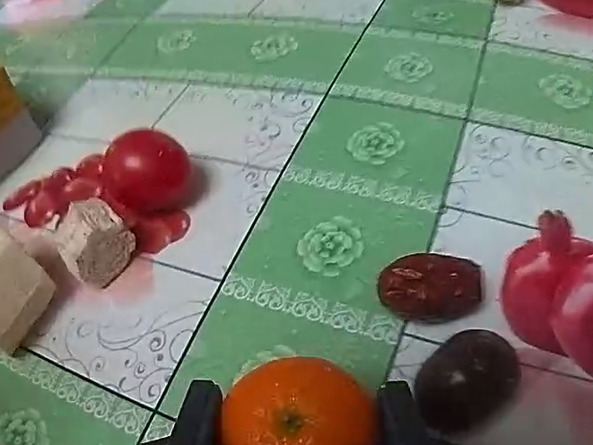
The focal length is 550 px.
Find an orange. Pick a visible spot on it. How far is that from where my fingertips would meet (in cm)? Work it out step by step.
Where the fingertips would meet: at (296, 405), depth ≈ 12.9 cm
Orange: at (298, 436), depth ≈ 9.9 cm
Ahead = object depth - fingertip depth = 9.9 - 12.9 = -3.0 cm
Right of the fingertips ≈ 0.0 cm
Down from the fingertips ≈ -0.3 cm
Distance = √(ahead² + right² + down²) = √((-3.0)² + 0.0² + (-0.3)²) = 3.0 cm
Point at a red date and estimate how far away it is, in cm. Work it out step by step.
Location: (430, 288)
Edge pixels: (376, 287), (483, 287)
Apparent size = 483 - 376 = 107 px
Physical size ≈ 3.0 cm
Depth = focal length × physical size / apparent size = 550 × 3.0 / 107 = 15.4 cm
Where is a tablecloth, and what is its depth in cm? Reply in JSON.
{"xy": [388, 86], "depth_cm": 21.9}
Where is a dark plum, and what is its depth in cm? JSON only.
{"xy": [468, 379], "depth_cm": 11.9}
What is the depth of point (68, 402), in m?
0.155
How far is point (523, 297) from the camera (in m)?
0.151
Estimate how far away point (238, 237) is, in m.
0.182
